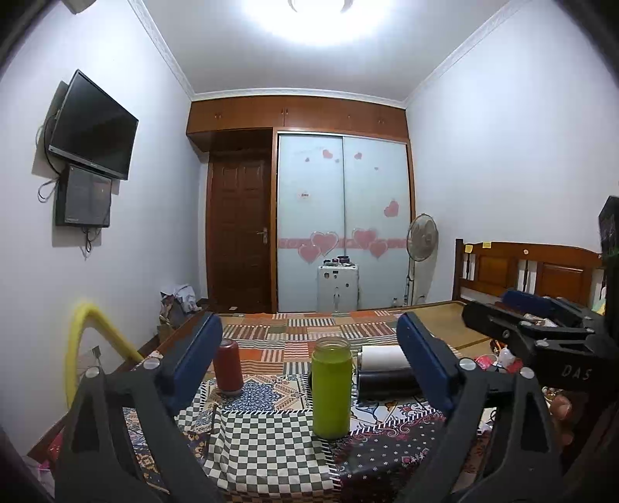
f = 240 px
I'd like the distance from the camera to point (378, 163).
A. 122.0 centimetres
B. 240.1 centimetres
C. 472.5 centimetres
B.
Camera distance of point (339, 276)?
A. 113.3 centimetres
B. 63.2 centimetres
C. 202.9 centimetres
C.
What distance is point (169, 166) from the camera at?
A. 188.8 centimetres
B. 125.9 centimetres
A.
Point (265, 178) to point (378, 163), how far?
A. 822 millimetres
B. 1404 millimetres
B.
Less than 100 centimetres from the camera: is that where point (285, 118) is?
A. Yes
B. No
B.
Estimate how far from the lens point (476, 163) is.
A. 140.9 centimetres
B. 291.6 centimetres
A.
